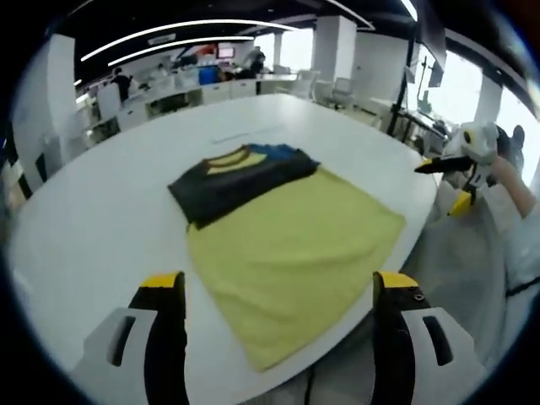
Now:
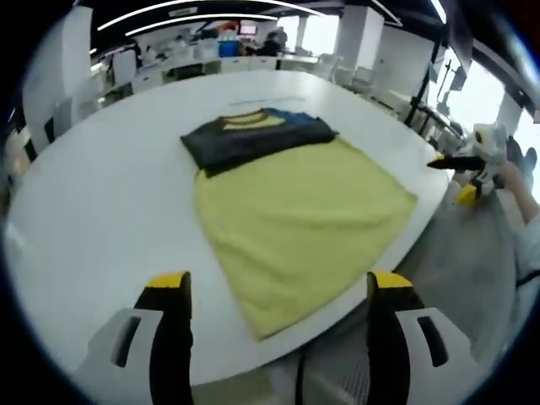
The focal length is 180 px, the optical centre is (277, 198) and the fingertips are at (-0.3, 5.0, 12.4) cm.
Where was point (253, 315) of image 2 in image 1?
[254, 352]
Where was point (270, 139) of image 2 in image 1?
[254, 181]
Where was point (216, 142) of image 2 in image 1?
[202, 190]
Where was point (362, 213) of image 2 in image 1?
[348, 247]
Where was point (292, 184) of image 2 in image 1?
[278, 227]
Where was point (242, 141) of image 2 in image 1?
[227, 186]
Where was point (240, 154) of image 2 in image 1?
[227, 202]
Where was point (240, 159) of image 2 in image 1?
[227, 207]
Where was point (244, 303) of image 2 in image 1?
[244, 342]
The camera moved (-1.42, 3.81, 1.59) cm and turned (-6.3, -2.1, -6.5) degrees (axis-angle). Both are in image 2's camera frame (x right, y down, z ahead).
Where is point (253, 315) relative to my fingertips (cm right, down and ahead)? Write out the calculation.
Match in image 1: (254, 352)
Lens distortion: too large to triangulate
Depth by eye ≈ 15.1 cm
Right of the camera ≈ -2.4 cm
Down from the camera ≈ 11.8 cm
Offset = (right, down, depth) - fingertips = (-2.4, 11.8, 15.1) - (-0.3, 5.0, 12.4) = (-2.1, 6.8, 2.7) cm
Between the fingers? no
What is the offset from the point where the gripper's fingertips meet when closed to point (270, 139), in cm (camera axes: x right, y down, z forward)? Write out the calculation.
Match in image 1: (254, 181)
Lens distortion: too large to triangulate
Depth by eye ≈ 33.7 cm
Right of the camera ≈ -1.3 cm
Down from the camera ≈ -11.5 cm
Offset = (right, down, depth) - fingertips = (-1.3, -11.5, 33.7) - (-0.3, 5.0, 12.4) = (-1.0, -16.5, 21.3) cm
Between the fingers? no
